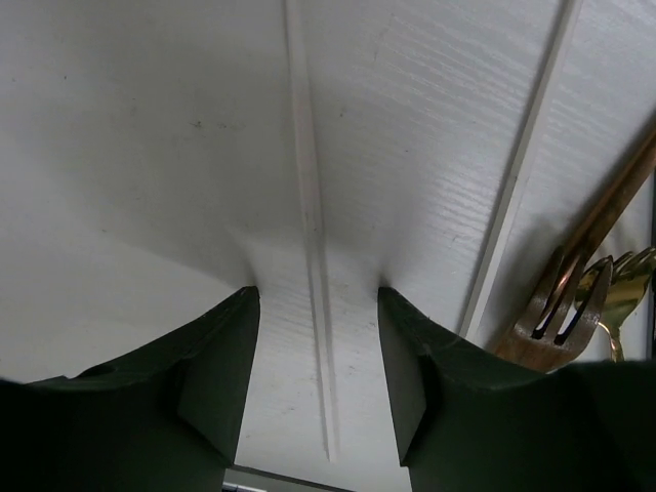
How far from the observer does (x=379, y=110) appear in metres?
0.11

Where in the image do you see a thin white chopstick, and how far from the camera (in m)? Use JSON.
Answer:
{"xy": [314, 256], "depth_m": 0.139}

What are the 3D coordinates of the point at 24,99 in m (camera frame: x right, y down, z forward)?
(-0.084, -0.042, 0.109)

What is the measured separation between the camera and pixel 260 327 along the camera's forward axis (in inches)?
6.46

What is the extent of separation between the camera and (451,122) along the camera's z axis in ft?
0.35

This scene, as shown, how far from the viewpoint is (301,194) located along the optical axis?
123 millimetres

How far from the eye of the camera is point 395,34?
0.308 ft

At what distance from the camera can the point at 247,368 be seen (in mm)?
128

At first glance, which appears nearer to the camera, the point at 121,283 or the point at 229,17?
the point at 229,17

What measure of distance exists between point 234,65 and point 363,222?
0.06 metres

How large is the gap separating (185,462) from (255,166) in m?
0.08

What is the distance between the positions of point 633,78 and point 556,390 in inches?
3.86

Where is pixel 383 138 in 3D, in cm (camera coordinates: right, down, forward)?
(1.5, -3.1, 11.0)

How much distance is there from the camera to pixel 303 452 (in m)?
0.23

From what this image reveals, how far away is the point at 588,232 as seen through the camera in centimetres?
12.2

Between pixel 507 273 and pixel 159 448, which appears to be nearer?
pixel 159 448

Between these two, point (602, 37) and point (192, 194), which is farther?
point (192, 194)

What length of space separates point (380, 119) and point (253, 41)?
0.122 feet
